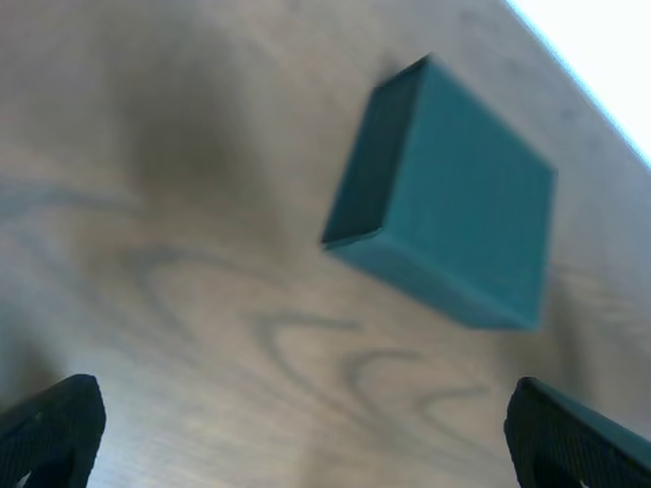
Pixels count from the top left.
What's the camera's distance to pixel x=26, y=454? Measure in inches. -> 2.8in
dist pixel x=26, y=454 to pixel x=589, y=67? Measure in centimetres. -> 85.2cm
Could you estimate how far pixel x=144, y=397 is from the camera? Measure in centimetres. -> 29.6cm
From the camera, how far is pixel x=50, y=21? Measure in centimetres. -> 29.1cm
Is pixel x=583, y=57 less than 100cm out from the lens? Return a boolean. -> true
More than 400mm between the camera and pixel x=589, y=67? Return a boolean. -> true
